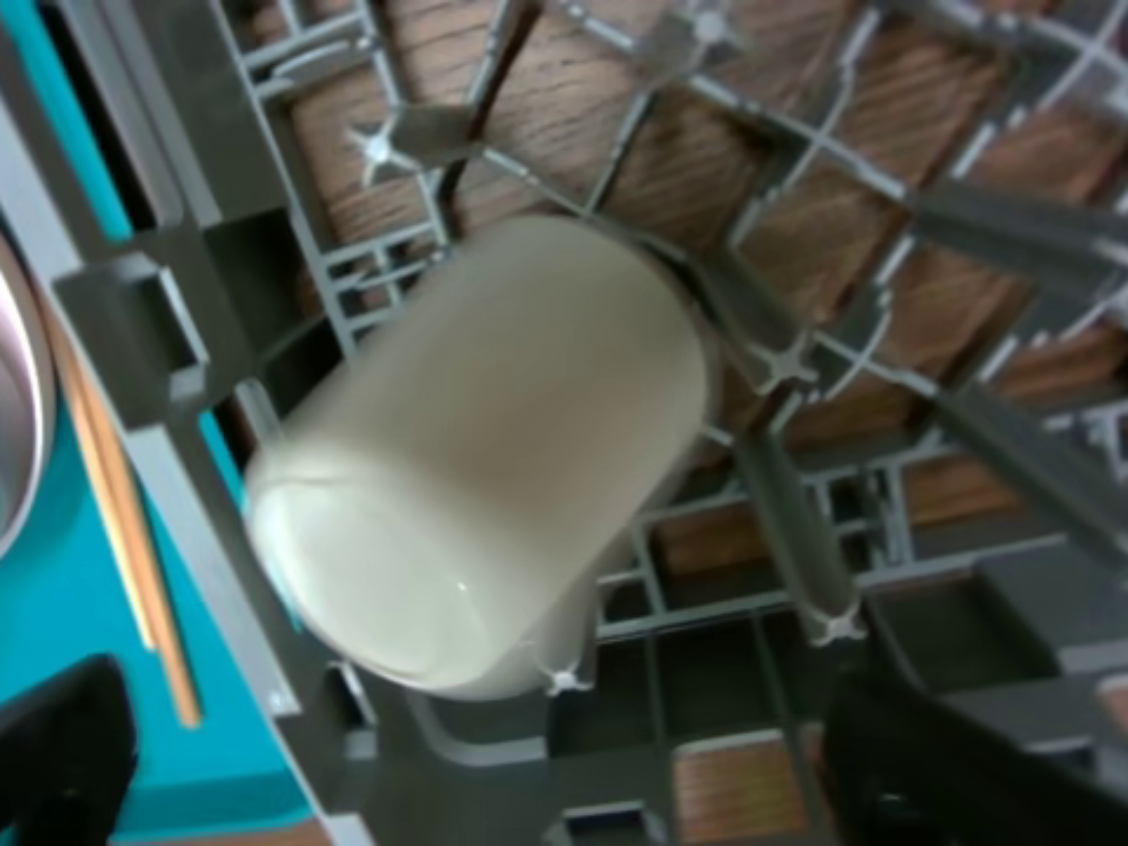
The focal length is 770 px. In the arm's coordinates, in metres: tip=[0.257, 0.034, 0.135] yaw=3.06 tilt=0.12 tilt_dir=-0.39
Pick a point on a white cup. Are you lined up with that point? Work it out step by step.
White cup: pixel (459, 478)
Spot straight below the gripper: (491, 591)
Offset right in the image ~ -0.006 m
Offset up in the image ~ 0.017 m
Image right, in the arm's axes = (cos(yaw), sin(yaw)) = (cos(3.06), sin(3.06)) = (-0.997, 0.082)
Image up, in the arm's axes = (-sin(yaw), cos(yaw)) = (-0.082, -0.997)
Move = offset right * image right + offset up * image up = -0.006 * (-0.997, 0.082) + 0.017 * (-0.082, -0.997) = (0.005, -0.017) m
Goal = tip + move = (0.257, 0.034) + (0.005, -0.017) = (0.262, 0.017) m
Length of the move = sqrt(0.005**2 + (-0.017)**2) = 0.018 m
Lined up (within 0.02 m)? 0.018 < 0.02, so yes
